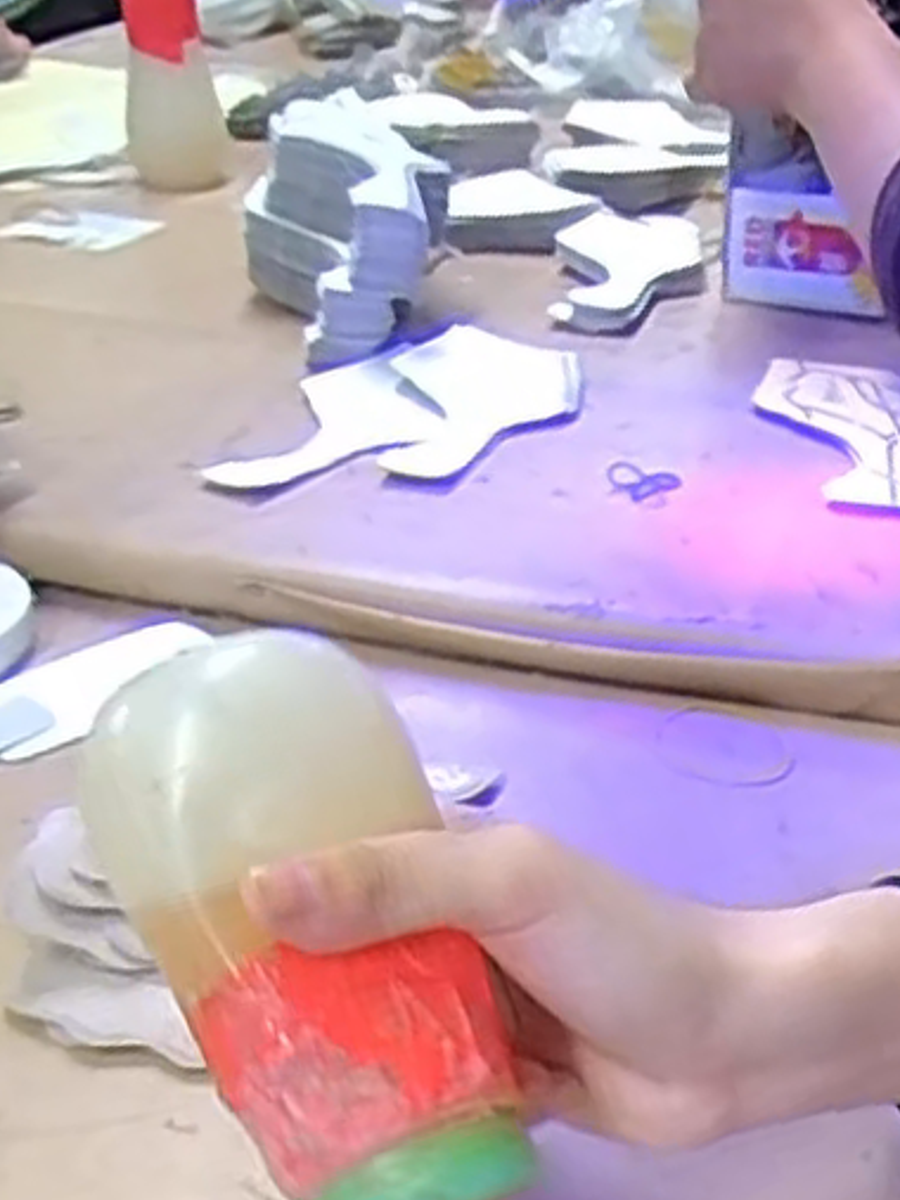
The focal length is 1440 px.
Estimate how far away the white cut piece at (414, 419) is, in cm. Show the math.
Edges: (208, 488), (577, 360)
Real size: about 19.4 cm
Size in the image = sqrt((577 - 208)^2 + (488 - 360)^2) = 391 px
Distance from the camera = focal length * real size / size in the image = 1440 * 19.4 / 391 = 71.4 cm
